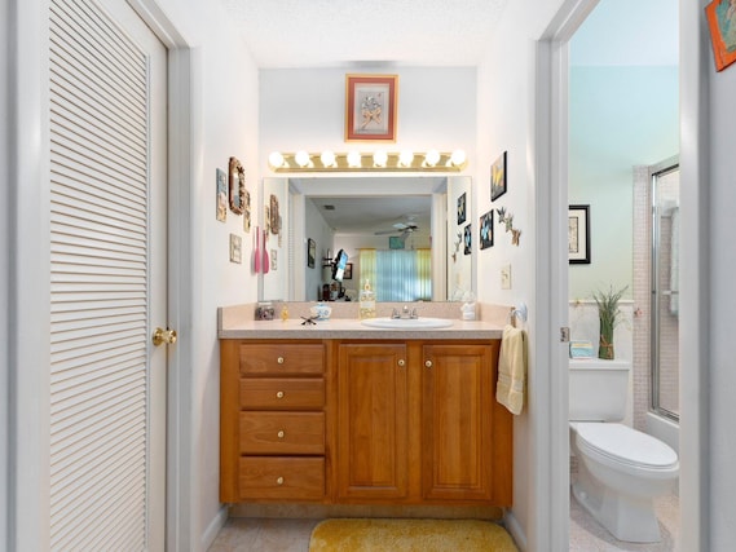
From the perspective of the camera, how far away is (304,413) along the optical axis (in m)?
1.89

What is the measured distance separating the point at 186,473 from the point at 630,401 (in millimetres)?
2535

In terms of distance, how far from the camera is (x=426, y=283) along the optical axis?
101 inches

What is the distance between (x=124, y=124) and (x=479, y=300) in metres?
1.96

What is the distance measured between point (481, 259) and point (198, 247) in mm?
1564

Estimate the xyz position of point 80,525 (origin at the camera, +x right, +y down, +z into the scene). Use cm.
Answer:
(-77, 67, 108)

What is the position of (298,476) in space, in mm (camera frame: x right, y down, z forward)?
(-323, 924, 1882)

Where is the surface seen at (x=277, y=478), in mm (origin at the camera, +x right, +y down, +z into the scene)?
(-419, 936, 1879)

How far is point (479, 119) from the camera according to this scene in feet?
8.24

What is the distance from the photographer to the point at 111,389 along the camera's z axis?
1.23 metres

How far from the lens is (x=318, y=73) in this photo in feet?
8.35

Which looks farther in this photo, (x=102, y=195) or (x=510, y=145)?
(x=510, y=145)

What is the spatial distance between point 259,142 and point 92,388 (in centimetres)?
183

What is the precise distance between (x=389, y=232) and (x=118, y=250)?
1.62 meters

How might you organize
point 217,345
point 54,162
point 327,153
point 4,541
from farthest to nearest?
point 327,153 → point 217,345 → point 54,162 → point 4,541

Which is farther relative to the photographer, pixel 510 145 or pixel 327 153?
pixel 327 153

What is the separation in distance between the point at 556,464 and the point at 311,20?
2303mm

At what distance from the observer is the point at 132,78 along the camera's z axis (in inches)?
52.7

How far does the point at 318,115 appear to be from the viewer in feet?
8.40

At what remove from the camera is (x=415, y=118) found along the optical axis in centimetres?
257

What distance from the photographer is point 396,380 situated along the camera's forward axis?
6.24 ft

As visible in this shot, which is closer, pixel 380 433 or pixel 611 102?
pixel 380 433

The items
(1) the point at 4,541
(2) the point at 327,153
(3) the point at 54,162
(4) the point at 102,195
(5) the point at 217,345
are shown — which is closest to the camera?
(1) the point at 4,541
